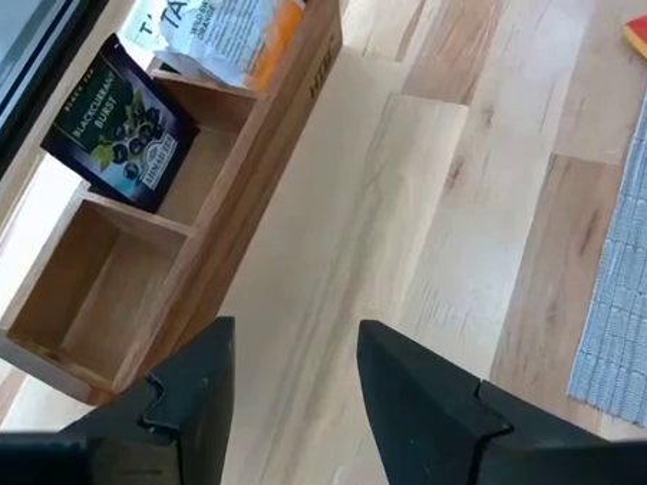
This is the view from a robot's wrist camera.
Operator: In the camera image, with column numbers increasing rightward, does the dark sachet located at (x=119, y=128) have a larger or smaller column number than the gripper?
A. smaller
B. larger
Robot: A
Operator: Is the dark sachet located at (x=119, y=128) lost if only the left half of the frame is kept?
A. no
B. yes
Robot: A
